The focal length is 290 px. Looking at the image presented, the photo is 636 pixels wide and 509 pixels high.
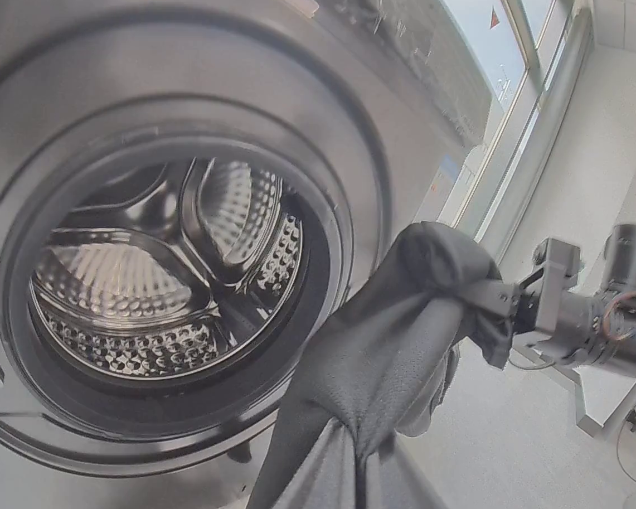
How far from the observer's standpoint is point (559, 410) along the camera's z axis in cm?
122.5

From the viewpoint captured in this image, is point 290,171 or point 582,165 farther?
point 582,165

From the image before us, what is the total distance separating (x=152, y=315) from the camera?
1.732 ft

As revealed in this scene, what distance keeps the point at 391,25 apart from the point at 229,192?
405 mm

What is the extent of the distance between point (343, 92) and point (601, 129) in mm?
2468

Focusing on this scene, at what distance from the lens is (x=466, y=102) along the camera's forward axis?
1.026ft

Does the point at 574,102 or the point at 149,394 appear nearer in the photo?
the point at 149,394

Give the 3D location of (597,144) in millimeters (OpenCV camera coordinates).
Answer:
(1980, -827, 1443)

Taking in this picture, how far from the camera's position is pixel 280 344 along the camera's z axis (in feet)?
1.275

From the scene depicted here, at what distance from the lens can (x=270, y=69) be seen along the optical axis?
186 millimetres

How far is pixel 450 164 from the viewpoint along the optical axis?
1.192 ft

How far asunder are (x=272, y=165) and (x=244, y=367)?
0.287 m

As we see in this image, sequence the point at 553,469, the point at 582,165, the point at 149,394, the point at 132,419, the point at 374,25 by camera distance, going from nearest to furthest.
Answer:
the point at 374,25
the point at 132,419
the point at 149,394
the point at 553,469
the point at 582,165

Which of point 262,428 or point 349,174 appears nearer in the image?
point 349,174

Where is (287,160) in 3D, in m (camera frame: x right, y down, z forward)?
(-0.025, -0.075, 0.228)

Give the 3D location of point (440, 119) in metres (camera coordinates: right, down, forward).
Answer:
(0.140, -0.161, 0.303)

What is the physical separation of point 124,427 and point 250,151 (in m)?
0.295

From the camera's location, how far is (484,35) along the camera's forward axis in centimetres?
109.2

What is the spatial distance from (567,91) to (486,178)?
3.243ft

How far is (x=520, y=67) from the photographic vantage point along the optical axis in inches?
55.68

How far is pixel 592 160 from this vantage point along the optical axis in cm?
147.5

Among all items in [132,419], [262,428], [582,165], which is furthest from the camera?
[582,165]

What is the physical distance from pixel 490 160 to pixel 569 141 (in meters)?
0.762
